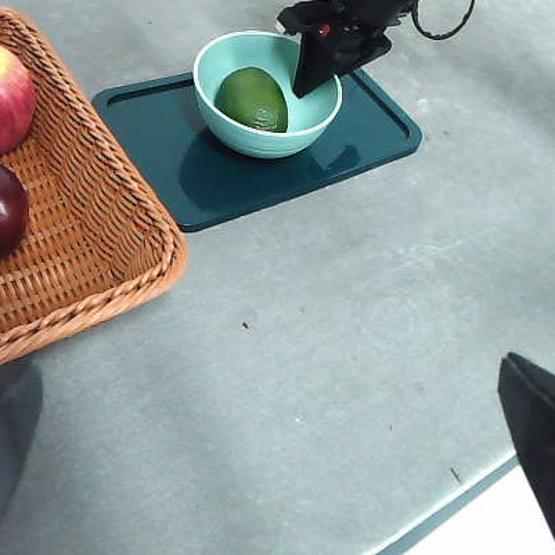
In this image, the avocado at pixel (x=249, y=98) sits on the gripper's left.
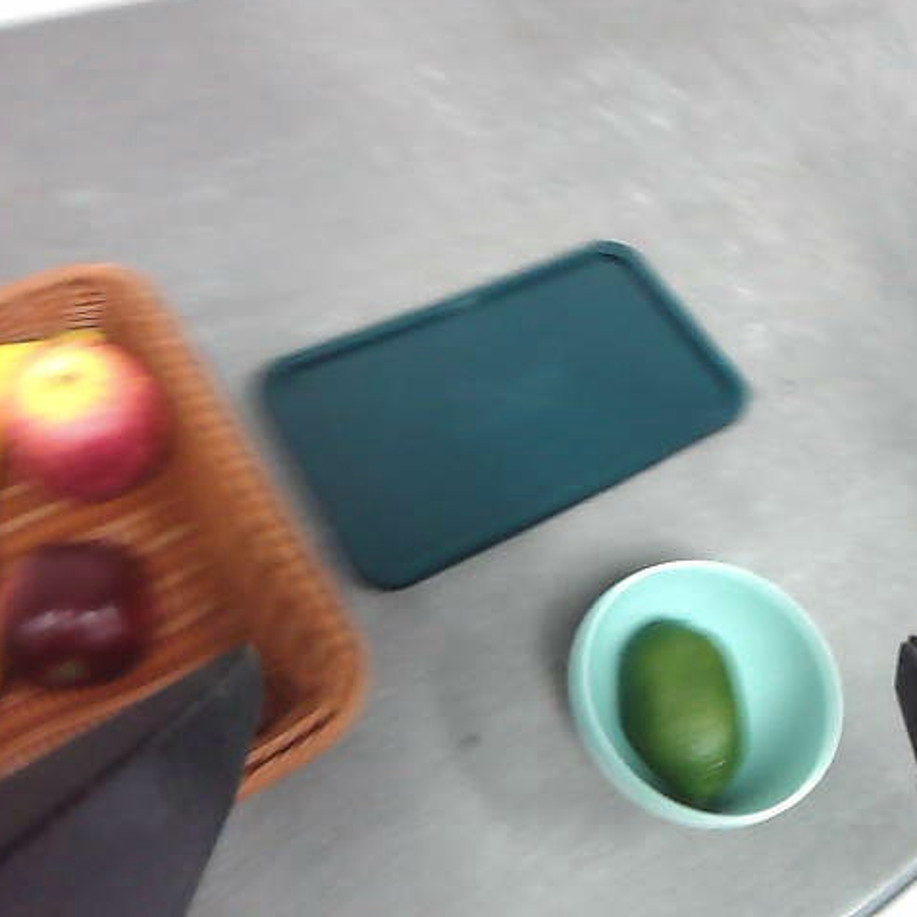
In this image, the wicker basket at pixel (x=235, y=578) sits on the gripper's left.
